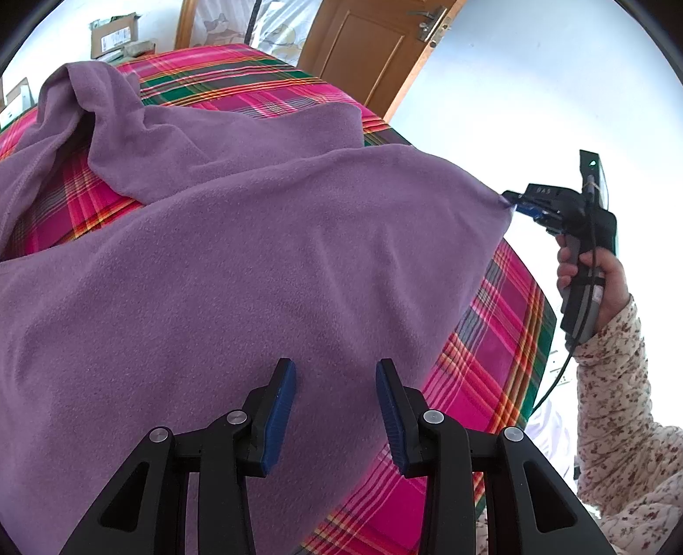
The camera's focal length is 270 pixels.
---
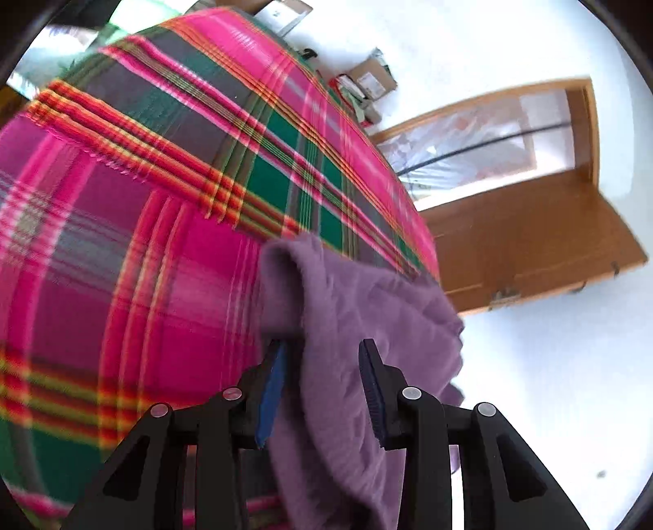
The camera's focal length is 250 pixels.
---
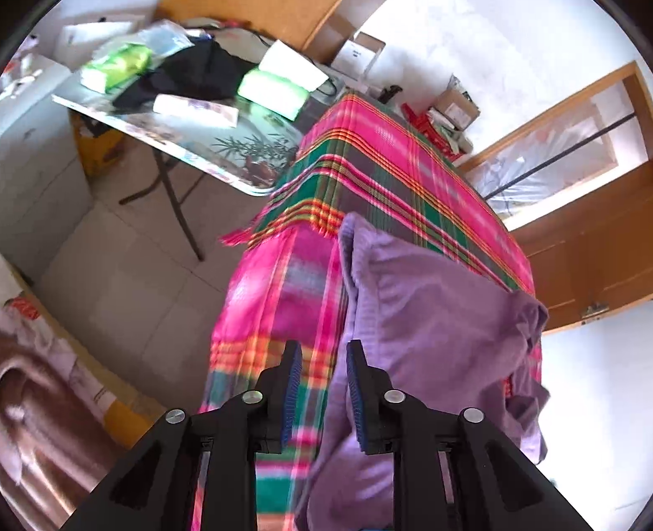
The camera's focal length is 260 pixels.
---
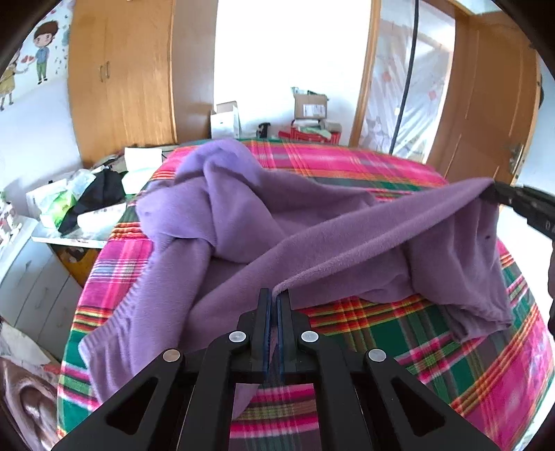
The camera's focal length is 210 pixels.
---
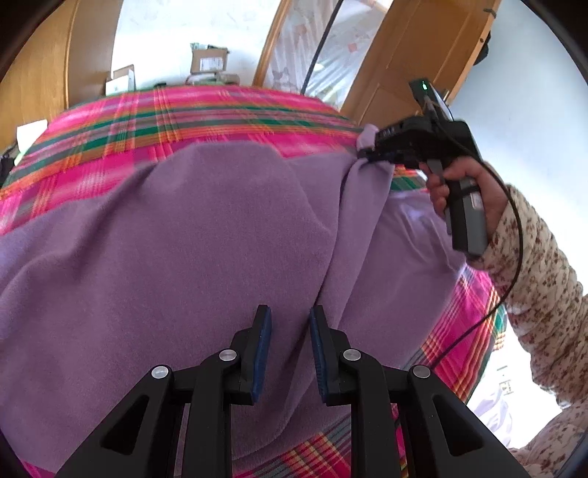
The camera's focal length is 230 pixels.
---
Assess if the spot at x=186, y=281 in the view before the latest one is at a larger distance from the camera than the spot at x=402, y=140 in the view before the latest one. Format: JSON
{"answer": false}
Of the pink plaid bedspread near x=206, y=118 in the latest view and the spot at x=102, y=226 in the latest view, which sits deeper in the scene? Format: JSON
{"answer": "pink plaid bedspread near x=206, y=118 in the latest view"}
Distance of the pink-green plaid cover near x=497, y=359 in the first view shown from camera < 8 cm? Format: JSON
{"answer": false}
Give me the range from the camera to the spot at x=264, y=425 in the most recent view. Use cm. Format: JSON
{"answer_cm": 9.2}
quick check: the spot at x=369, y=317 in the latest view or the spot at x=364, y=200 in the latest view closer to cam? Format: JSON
{"answer": "spot at x=369, y=317 in the latest view"}
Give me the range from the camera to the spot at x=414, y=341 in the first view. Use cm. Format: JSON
{"answer_cm": 14.9}
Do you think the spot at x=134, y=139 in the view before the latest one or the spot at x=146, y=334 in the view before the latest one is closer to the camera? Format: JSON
{"answer": "spot at x=146, y=334 in the view before the latest one"}
